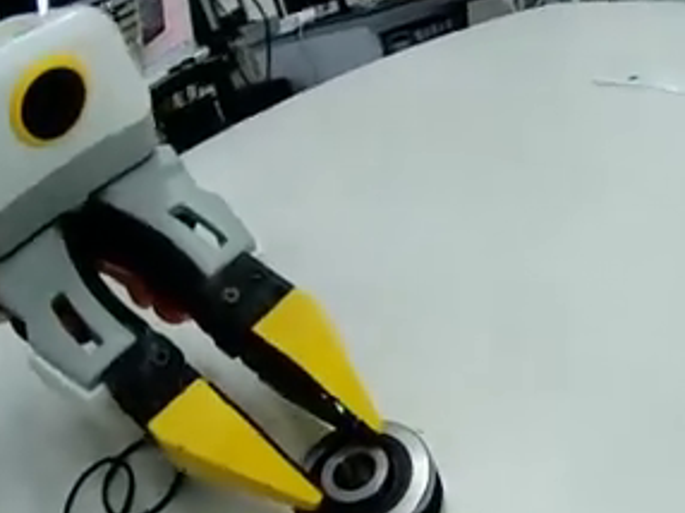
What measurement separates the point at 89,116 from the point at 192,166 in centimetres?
46.8

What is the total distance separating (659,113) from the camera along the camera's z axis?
31.0 centimetres

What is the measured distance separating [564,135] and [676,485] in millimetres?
268

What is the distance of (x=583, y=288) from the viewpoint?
187 millimetres

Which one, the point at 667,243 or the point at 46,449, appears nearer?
the point at 667,243

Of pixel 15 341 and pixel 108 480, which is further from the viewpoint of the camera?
pixel 15 341

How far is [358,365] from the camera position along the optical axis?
7.75 inches

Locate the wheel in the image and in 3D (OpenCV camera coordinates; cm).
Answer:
(367, 478), at (0.6, 6.0, 12.9)

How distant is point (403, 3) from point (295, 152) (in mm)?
1932

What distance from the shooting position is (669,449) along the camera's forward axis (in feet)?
0.38

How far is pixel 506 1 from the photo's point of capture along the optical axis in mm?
2130

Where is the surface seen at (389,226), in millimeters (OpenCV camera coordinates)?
(26, -17, 288)

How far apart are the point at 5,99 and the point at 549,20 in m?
0.89

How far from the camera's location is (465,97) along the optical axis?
0.47m

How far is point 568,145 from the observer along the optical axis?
1.001 feet

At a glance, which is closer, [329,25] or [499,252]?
[499,252]

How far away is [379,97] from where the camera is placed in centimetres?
57.4

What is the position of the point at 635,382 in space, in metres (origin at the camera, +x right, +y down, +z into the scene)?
(0.094, 0.040, 0.140)
